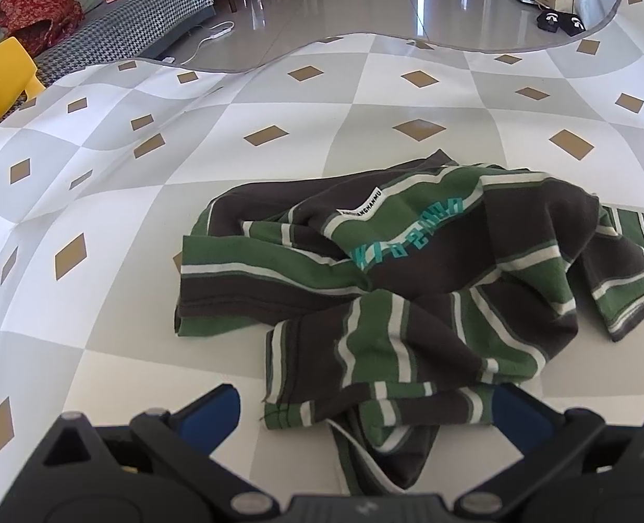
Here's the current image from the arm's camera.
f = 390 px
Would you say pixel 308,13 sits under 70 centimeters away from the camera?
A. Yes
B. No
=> B
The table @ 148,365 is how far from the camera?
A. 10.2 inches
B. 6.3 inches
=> A
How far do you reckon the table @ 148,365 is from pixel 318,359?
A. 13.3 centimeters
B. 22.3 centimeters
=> A
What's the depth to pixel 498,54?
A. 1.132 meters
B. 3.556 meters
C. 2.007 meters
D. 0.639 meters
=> D
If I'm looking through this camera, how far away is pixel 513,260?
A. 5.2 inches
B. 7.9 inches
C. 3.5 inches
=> B
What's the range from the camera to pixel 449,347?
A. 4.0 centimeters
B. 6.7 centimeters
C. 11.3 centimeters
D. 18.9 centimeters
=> D
